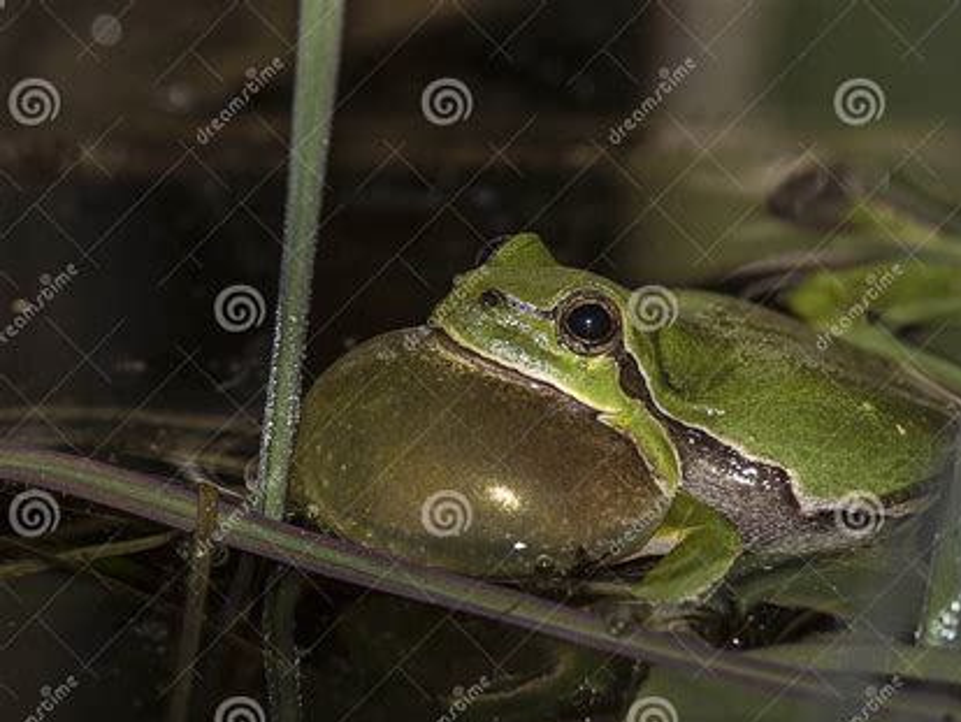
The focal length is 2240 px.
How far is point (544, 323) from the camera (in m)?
0.166
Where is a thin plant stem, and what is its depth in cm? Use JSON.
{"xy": [189, 634], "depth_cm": 16.2}
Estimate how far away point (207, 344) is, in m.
0.195
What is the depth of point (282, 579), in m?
0.164
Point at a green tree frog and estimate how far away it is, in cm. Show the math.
Position in the image: (611, 435)
Edge pixels: (305, 426), (945, 444)
Apparent span = √((945 − 305)² + (444 − 426)²) = 640 px
True span ≈ 4.8 cm
Distance from the camera = focal length × true span ÷ apparent span = 2240 × 4.8 ÷ 640 = 16.8 cm
